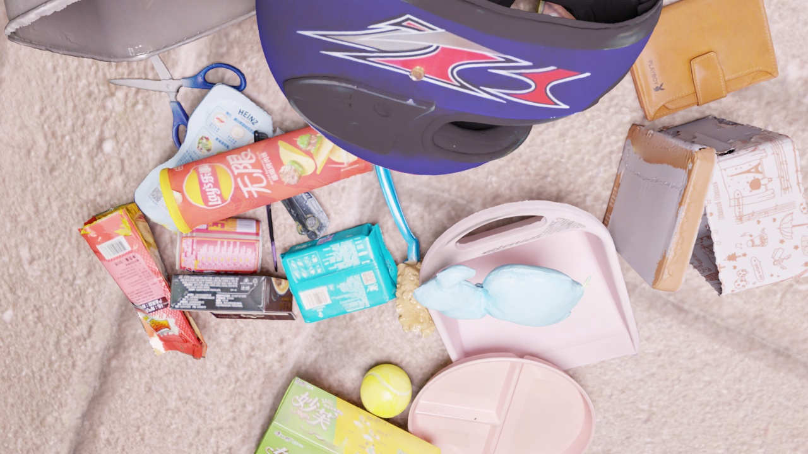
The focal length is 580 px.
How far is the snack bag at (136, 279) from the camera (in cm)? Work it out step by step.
Opposite edges: (105, 211), (199, 358)
Actual span across the view ≈ 21.9 cm
Span in pixels = √((199 - 105)² + (358 - 211)²) = 174 px
Distance = focal length · actual span / span in pixels = 580 · 21.9 / 174 = 73.0 cm
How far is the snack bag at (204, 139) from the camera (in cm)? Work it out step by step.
Opposite edges: (141, 211), (253, 101)
Actual span across the view ≈ 18.4 cm
Span in pixels = √((253 - 141)² + (211 - 101)²) = 157 px
Distance = focal length · actual span / span in pixels = 580 · 18.4 / 157 = 68.0 cm
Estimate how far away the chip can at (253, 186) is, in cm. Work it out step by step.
Opposite edges: (176, 228), (369, 163)
Actual span across the view ≈ 22.0 cm
Span in pixels = √((369 - 176)² + (228 - 163)²) = 204 px
Distance = focal length · actual span / span in pixels = 580 · 22.0 / 204 = 62.5 cm
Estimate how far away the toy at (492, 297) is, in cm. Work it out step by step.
Opposite edges: (420, 285), (580, 300)
Actual span across the view ≈ 15.8 cm
Span in pixels = √((580 - 420)² + (300 - 285)²) = 161 px
Distance = focal length · actual span / span in pixels = 580 · 15.8 / 161 = 56.9 cm
